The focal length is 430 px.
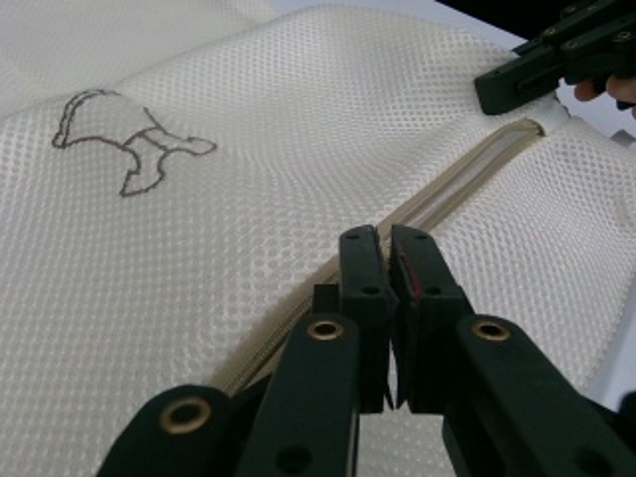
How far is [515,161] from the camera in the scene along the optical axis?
213 millimetres

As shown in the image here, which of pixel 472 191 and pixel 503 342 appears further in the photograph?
pixel 472 191

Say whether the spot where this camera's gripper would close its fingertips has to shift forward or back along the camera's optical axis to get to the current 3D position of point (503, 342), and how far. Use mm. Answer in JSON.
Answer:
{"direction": "back", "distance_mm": 46}

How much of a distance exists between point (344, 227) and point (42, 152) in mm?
148

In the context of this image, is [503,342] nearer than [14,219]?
Yes

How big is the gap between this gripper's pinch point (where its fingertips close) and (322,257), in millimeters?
40

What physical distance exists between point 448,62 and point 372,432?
0.212 metres

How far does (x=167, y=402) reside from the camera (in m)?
0.062

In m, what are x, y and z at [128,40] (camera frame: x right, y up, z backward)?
(-0.140, 0.147, -0.326)

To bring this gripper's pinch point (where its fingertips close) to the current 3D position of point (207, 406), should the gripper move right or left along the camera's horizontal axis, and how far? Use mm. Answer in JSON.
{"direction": "left", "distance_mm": 31}

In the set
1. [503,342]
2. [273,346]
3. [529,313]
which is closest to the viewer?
[503,342]

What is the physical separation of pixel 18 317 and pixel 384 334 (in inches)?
6.14

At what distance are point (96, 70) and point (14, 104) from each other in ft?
0.185

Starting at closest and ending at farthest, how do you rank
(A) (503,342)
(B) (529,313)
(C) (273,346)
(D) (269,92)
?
(A) (503,342)
(C) (273,346)
(B) (529,313)
(D) (269,92)

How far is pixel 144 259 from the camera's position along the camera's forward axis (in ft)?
0.575

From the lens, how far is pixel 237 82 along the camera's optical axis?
26.1 cm

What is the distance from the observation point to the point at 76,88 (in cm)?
28.2

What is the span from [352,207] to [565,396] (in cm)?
12.9

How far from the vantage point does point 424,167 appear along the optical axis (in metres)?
0.206

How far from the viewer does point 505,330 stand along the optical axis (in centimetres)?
7.0

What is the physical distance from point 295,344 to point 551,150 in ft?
0.682

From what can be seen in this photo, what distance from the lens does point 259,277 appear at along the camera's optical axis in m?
0.144

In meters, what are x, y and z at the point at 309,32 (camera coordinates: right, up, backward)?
(-0.006, 0.133, -0.279)

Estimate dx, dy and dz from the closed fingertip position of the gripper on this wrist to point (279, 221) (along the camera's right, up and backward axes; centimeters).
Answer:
(-3.1, 1.4, -6.0)

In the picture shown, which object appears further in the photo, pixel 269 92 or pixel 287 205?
pixel 269 92

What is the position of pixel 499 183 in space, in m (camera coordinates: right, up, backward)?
(0.087, 0.026, -0.201)

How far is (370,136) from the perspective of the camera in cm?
24.6
